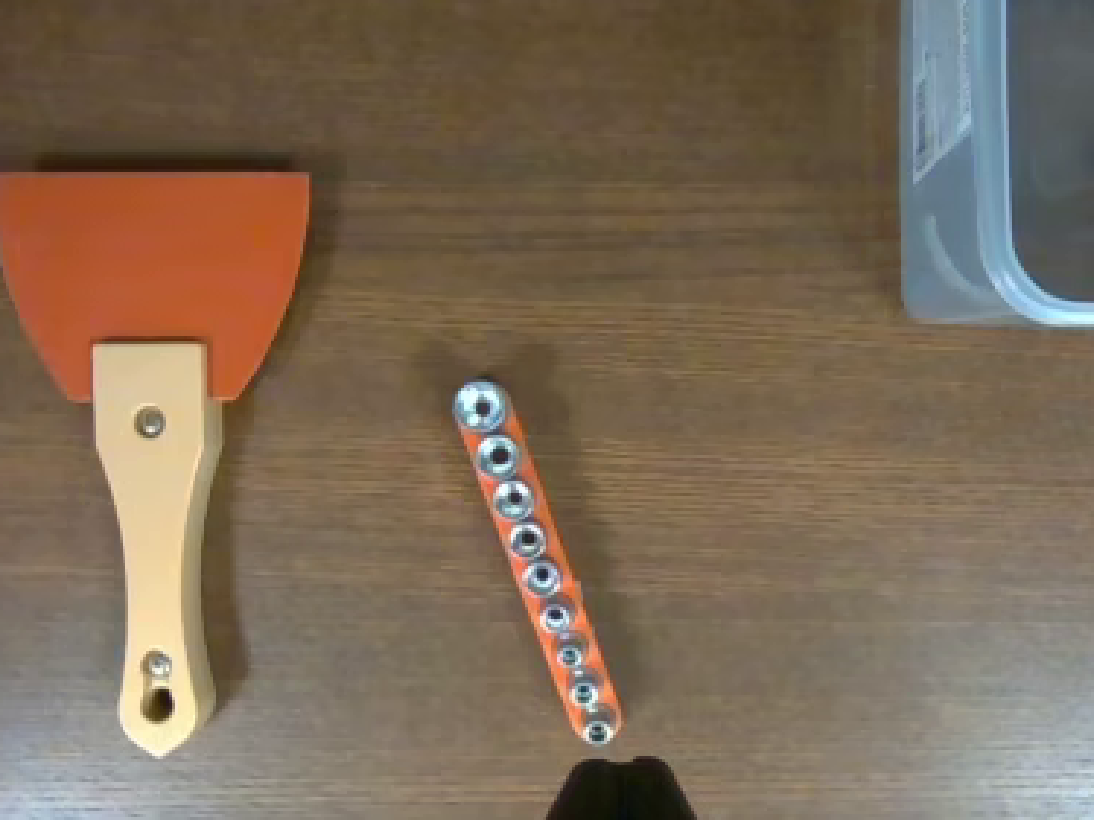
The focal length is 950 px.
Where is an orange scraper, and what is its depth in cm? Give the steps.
Position in the image: (150, 261)
Edges: (150, 173), (150, 751)
Span in pixels = 751 - 173 = 578 px
True span: about 18.0 cm
Distance from the camera = focal length * true span / span in pixels = 950 * 18.0 / 578 = 29.6 cm
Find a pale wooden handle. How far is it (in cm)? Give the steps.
Position in the image: (156, 410)
Edges: (152, 343), (181, 742)
Span in pixels = sqrt((181 - 152)^2 + (742 - 343)^2) = 400 px
True span: about 12.4 cm
Distance from the camera = focal length * true span / span in pixels = 950 * 12.4 / 400 = 29.4 cm
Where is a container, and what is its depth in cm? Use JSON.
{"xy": [1083, 48], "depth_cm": 31.2}
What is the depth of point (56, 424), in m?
0.306
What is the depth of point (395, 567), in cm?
31.1
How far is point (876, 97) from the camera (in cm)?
31.1
